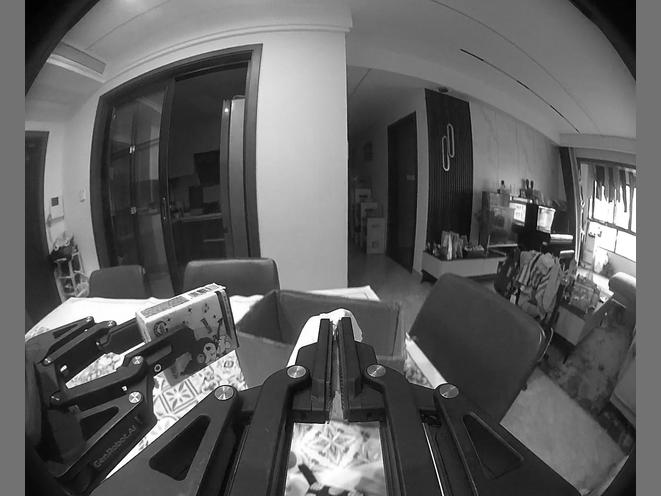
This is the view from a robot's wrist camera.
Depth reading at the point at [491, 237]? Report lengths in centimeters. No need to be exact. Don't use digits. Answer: two hundred fifty-five centimetres
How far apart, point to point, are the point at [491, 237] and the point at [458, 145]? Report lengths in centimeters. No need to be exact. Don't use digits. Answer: one hundred twenty-three centimetres
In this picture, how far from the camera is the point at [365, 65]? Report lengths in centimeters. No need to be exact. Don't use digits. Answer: one hundred sixty-three centimetres
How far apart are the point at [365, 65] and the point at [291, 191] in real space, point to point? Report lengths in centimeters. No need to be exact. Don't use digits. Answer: one hundred fifty-four centimetres
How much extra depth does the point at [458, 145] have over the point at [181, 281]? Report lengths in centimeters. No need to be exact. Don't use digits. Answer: sixty-five centimetres
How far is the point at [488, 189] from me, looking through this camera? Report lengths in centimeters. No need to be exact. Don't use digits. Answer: two hundred forty-five centimetres
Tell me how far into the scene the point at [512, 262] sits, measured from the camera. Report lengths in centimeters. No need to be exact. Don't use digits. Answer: one hundred four centimetres
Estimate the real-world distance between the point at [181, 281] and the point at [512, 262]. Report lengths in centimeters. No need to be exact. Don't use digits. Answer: two hundred twenty-nine centimetres
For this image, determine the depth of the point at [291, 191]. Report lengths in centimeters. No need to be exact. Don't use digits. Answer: one hundred forty-three centimetres
